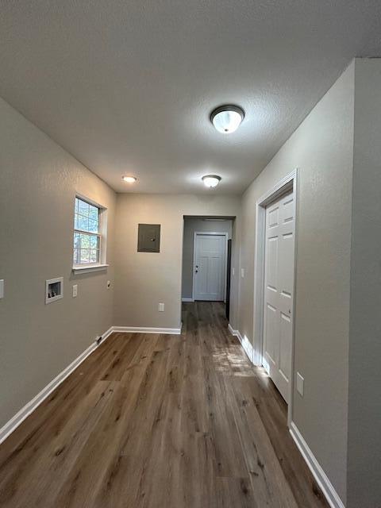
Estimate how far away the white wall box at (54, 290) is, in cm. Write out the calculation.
Opposite edges: (52, 278), (52, 302)
Actual span ≈ 22.3 cm
Span in the image = 302 − 278 = 24 px
Focal length ≈ 230 px
Distance from the camera = focal length × actual span / span in the image = 230 × 22.3 / 24 = 213.7 cm
